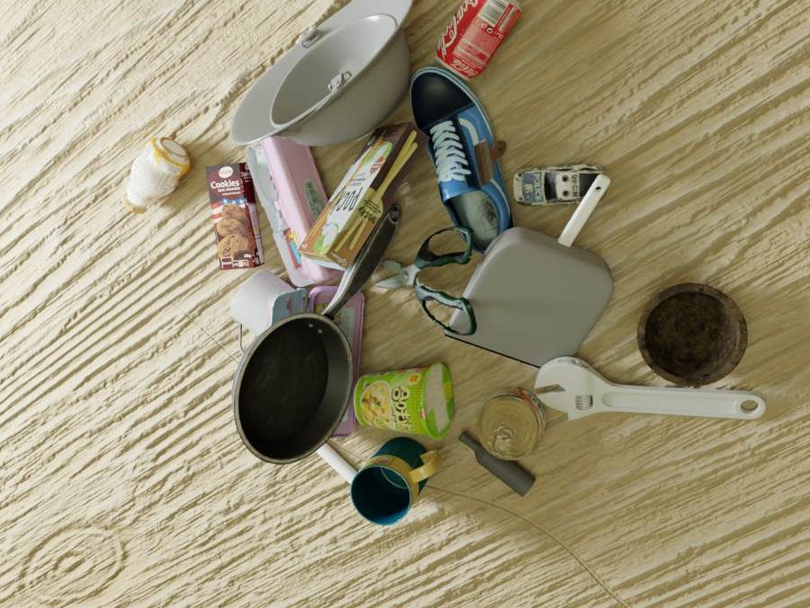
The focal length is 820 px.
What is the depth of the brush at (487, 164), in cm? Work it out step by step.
Opposite edges: (486, 140), (486, 184)
Actual size parallel to the image plane: about 5.1 cm
Size in pixels = 184 - 140 = 44 px
Distance from the camera = focal length * actual size / size in pixels = 820 * 5.1 / 44 = 95.0 cm
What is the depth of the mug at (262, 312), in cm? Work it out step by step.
Opposite edges: (239, 335), (307, 293)
Actual size parallel to the image plane: about 10.7 cm
Size in pixels = sqrt((307 - 239)^2 + (335 - 293)^2) = 80 px
Distance from the camera = focal length * actual size / size in pixels = 820 * 10.7 / 80 = 109.7 cm
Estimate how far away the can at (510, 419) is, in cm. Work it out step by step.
Opposite edges: (511, 387), (511, 460)
Actual size parallel to the image plane: about 9.4 cm
Size in pixels = 460 - 387 = 73 px
Distance from the camera = focal length * actual size / size in pixels = 820 * 9.4 / 73 = 105.6 cm
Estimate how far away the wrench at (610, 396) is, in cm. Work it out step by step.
Opposite edges: (538, 370), (761, 415)
Actual size parallel to the image plane: about 28.0 cm
Size in pixels = sqrt((761 - 538)^2 + (415 - 370)^2) = 227 px
Distance from the camera = focal length * actual size / size in pixels = 820 * 28.0 / 227 = 101.1 cm
